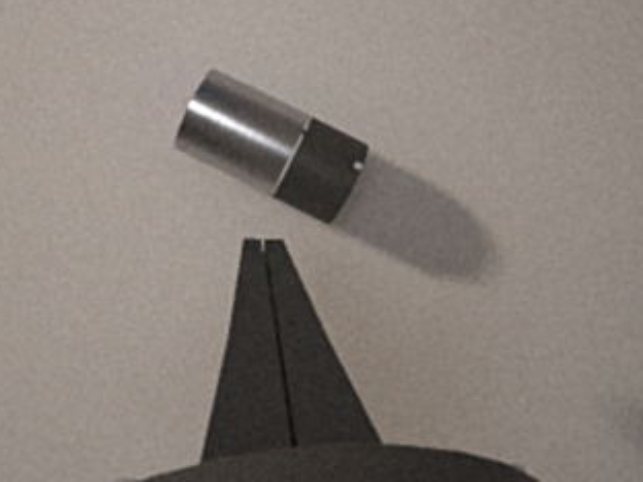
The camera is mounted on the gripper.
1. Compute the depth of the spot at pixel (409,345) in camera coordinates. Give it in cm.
20.5
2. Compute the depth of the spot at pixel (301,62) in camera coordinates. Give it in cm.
18.7
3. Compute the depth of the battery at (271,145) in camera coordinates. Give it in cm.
16.5
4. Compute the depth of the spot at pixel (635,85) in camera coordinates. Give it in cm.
19.3
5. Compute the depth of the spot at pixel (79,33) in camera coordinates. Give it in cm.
18.1
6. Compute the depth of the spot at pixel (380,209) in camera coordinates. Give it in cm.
19.6
